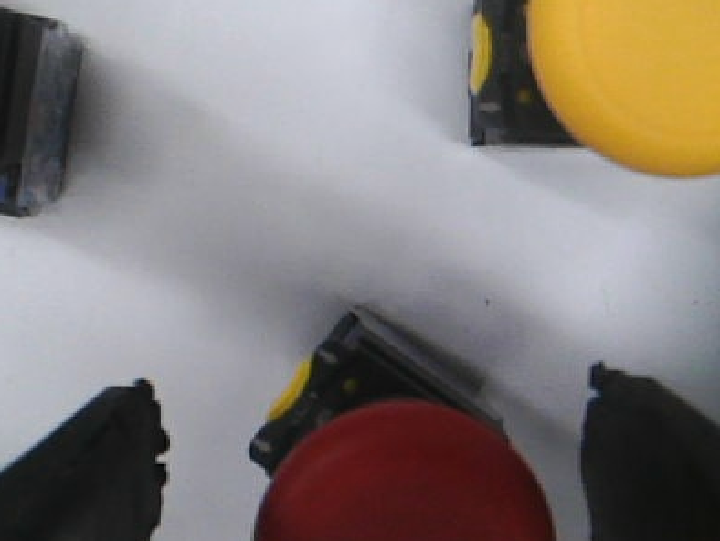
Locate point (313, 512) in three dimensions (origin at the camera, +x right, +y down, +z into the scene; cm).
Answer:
(-0.6, 3.0, 11.2)

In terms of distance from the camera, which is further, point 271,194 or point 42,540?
point 271,194

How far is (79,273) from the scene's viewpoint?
0.183 meters

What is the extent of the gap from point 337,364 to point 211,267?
0.048m

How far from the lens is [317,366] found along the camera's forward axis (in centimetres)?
14.7

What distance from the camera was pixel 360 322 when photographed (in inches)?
6.33

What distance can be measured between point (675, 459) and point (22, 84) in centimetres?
11.6

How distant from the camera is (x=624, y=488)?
0.108m

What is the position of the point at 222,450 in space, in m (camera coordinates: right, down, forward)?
(-0.028, 0.037, 0.188)

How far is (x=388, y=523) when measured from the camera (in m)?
0.112

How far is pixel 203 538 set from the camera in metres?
0.189

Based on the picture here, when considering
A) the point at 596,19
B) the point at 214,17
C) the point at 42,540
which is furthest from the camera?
the point at 214,17

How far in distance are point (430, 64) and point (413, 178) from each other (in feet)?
0.076

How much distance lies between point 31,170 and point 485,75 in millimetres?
82

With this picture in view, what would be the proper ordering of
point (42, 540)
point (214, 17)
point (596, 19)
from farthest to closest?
point (214, 17) > point (596, 19) > point (42, 540)

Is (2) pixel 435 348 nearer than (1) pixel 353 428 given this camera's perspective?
No

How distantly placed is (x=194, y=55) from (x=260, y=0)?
0.017 metres

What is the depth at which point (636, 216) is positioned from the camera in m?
0.185

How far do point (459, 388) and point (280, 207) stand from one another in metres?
0.052

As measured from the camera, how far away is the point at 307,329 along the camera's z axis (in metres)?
0.186

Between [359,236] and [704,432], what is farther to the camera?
[359,236]

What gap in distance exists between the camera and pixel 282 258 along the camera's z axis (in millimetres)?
184

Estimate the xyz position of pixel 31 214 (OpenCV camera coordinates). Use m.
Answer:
(-0.061, -0.010, 0.168)
